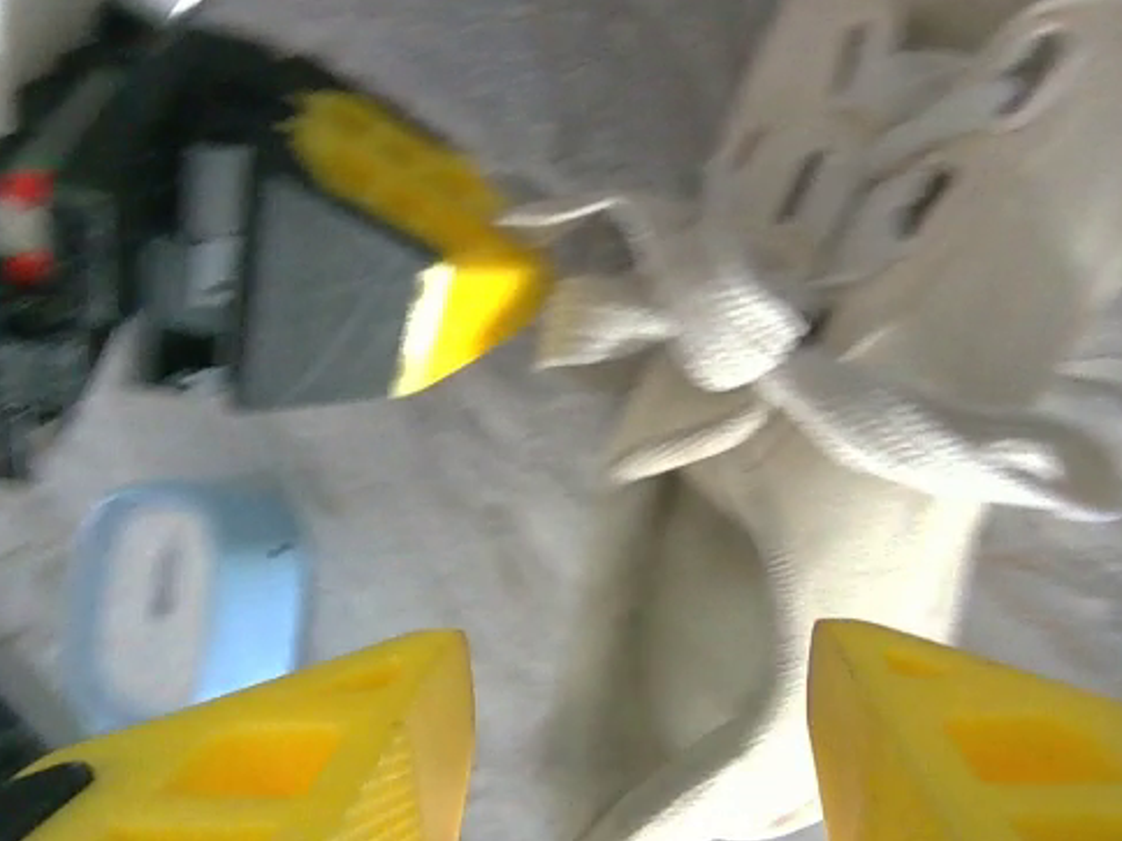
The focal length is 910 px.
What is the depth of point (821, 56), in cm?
19.2
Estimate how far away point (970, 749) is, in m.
0.071
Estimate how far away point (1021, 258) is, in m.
0.171
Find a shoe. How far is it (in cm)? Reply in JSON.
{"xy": [986, 89], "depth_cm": 17.1}
